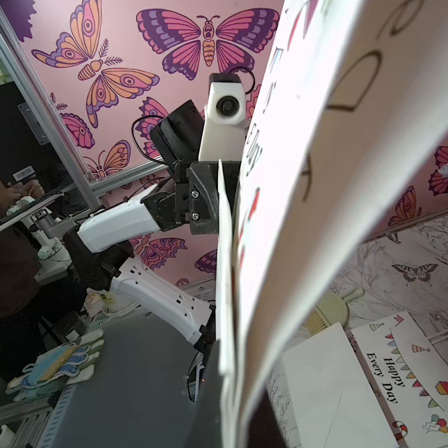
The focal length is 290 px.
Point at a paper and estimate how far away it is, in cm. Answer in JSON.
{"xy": [341, 419], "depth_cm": 47.3}
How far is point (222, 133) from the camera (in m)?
0.29
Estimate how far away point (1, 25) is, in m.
0.64
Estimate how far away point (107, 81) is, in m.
0.70
